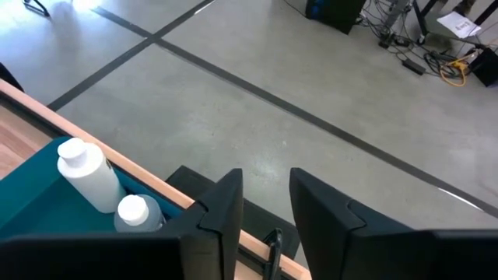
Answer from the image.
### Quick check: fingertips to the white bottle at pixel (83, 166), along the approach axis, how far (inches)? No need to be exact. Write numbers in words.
seven inches

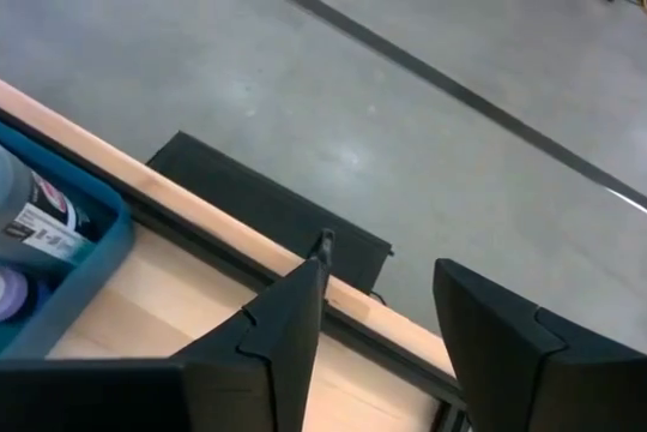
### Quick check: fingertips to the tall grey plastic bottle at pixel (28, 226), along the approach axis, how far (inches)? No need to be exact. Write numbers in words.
three inches

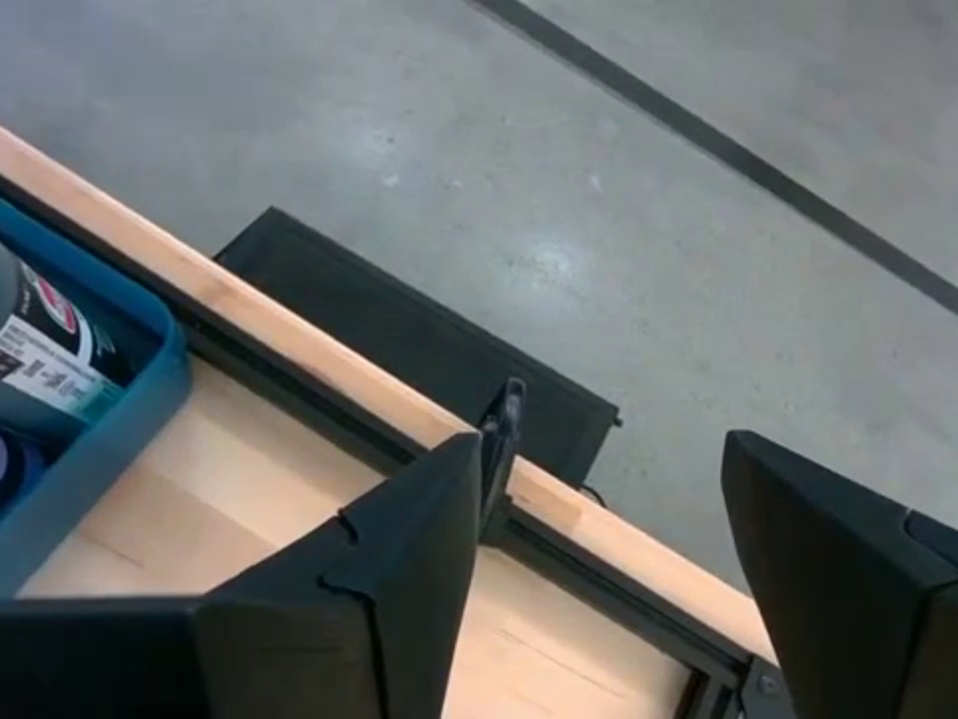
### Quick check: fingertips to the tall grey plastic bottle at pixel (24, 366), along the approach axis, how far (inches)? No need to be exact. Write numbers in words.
four inches

